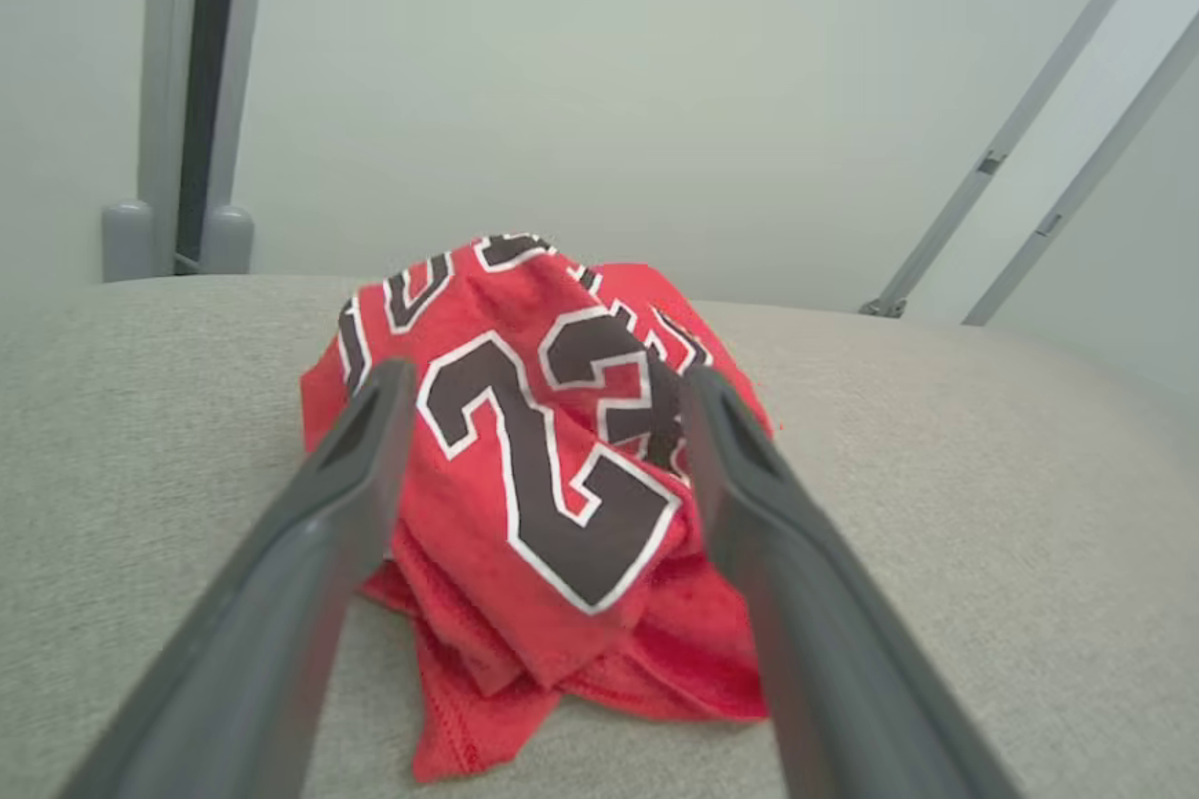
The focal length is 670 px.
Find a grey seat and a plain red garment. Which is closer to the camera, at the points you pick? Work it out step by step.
Grey seat: pixel (1162, 650), depth ~ 30.5 cm
Plain red garment: pixel (550, 577), depth ~ 16.7 cm
Comparison: 16.7 < 30.5
Closer to the camera: plain red garment
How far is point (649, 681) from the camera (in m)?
0.190
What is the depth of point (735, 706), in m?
0.193
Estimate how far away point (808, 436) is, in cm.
35.9
